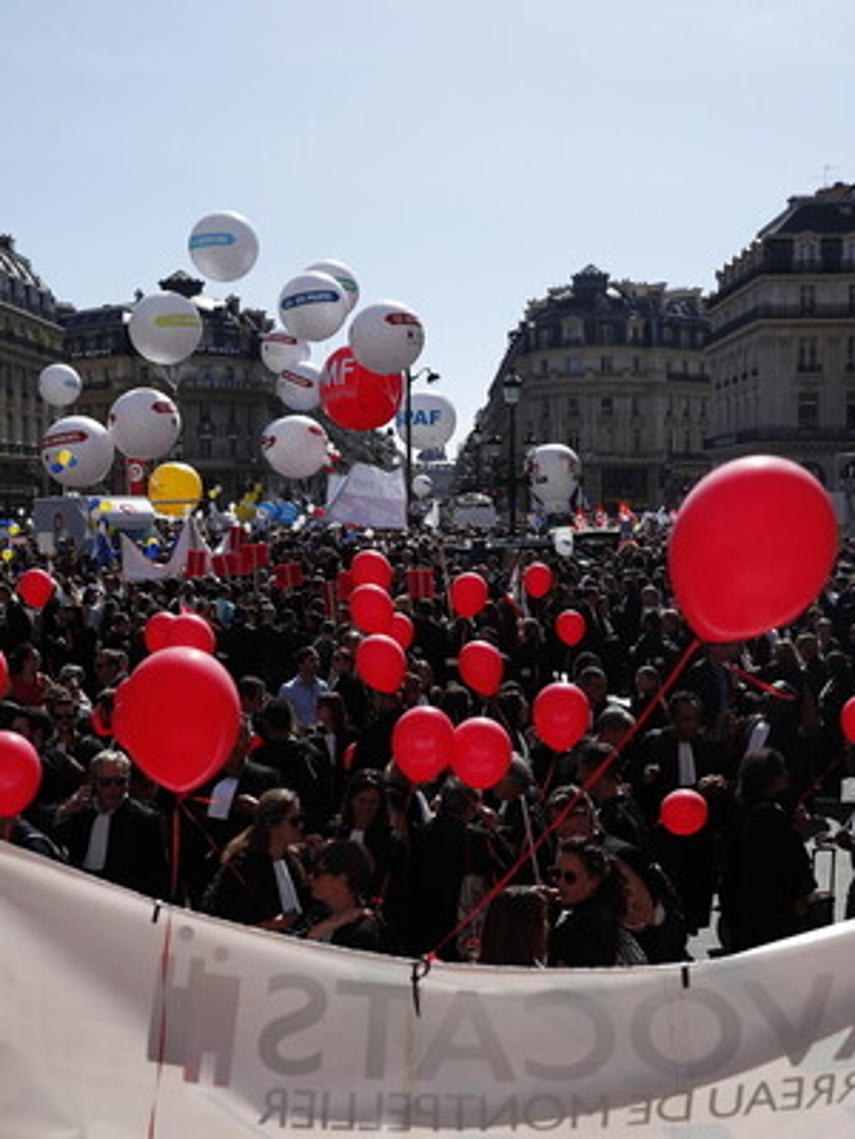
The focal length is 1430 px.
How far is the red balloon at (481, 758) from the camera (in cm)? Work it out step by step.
Edge pixels: (479, 716), (479, 791)
True size: about 34.6 cm
Size in the image = 791 - 716 = 75 px
Distance from the camera = focal length * true size / size in the image = 1430 * 34.6 / 75 = 659.7 cm
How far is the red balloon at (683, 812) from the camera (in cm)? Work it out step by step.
Edge pixels: (658, 812), (709, 812)
True size: about 23.7 cm
Size in the image = 709 - 658 = 51 px
Distance from the camera = focal length * true size / size in the image = 1430 * 23.7 / 51 = 664.5 cm
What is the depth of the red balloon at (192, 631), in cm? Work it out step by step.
Edge pixels: (169, 633), (216, 642)
True size: about 32.3 cm
Size in the image = sqrt((216 - 169)^2 + (642 - 633)^2) = 48 px
Distance from the camera = focal length * true size / size in the image = 1430 * 32.3 / 48 = 962.3 cm
